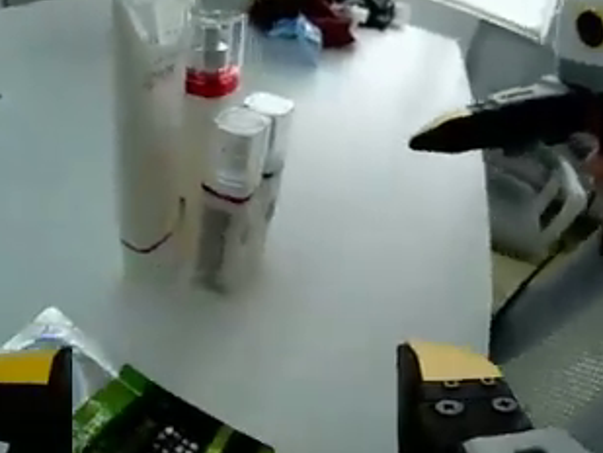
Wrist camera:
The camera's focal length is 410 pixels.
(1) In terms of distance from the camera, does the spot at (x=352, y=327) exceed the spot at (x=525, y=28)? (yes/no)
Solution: no
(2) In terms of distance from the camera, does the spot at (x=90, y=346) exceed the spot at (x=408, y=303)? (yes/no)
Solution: no
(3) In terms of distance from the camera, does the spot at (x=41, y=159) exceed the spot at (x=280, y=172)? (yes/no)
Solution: yes
